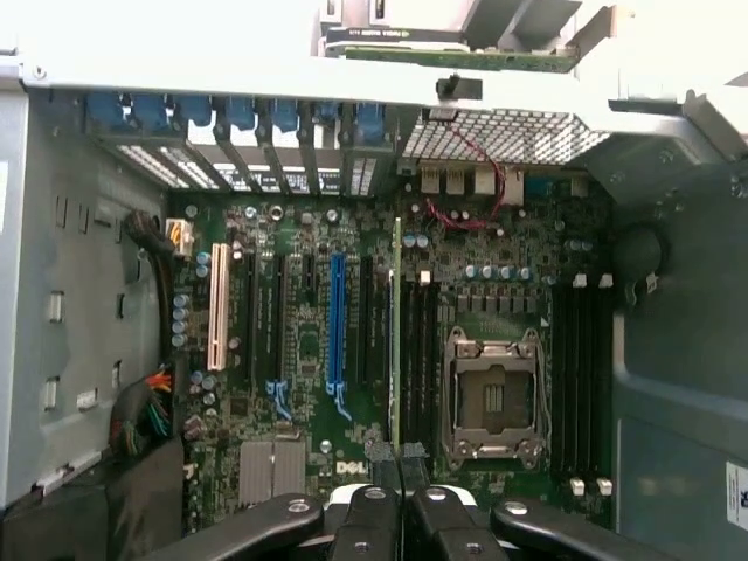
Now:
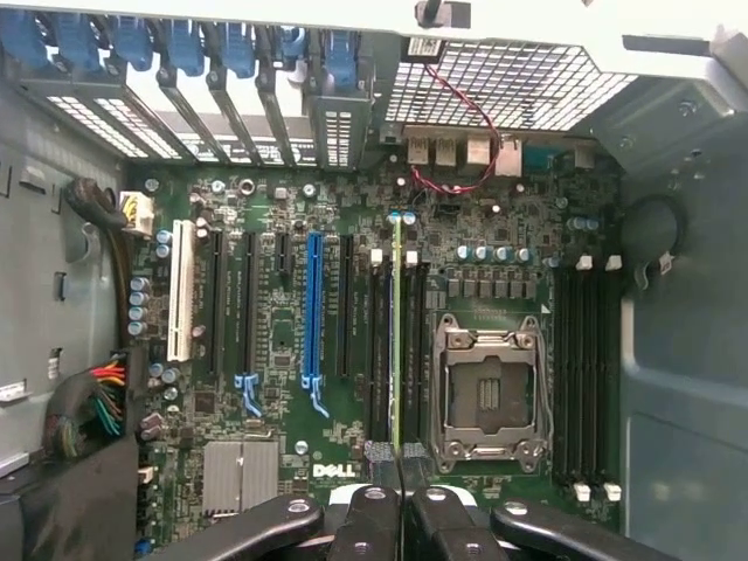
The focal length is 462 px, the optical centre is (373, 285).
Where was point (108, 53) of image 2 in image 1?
[172, 111]
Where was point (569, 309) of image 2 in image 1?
[566, 322]
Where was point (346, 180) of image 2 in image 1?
[365, 206]
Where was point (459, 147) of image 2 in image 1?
[467, 177]
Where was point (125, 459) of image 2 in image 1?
[174, 457]
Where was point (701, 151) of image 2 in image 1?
[680, 189]
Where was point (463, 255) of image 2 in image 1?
[470, 274]
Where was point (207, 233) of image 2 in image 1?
[241, 254]
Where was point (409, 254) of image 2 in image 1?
[423, 273]
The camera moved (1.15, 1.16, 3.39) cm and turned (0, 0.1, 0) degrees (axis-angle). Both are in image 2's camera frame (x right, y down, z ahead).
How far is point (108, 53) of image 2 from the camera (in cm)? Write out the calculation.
Match in image 1: (172, 111)
Lens distortion: small
Without the rotation = (172, 111) rotated by (0, -0.1, 0) degrees = (171, 111)
Disparity in x = 171 − 108 = 63 px
Pixels from centre = 171 − 373 = -202 px
Depth = (focal length × move right − pixels from centre × move ahead) / disparity = (462 × 1.15 − (-202) × 3.39) / 63 = (531.3 − (-684.78)) / 63 = 1216.08 / 63 = 19.3 cm
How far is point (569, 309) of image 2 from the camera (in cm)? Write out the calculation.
Match in image 1: (566, 322)
Lens distortion: small
Without the rotation = (566, 322) rotated by (0, -0.1, 0) degrees = (565, 322)
Disparity in y = 322 − 309 = 13 px
Pixels from centre = 322 − 285 = 37 px
Depth = (focal length × move down − pixels from centre × move ahead) / disparity = (462 × 1.16 − 37 × 3.39) / 13 = (535.92 − 125.43) / 13 = 410.49 / 13 = 31.6 cm
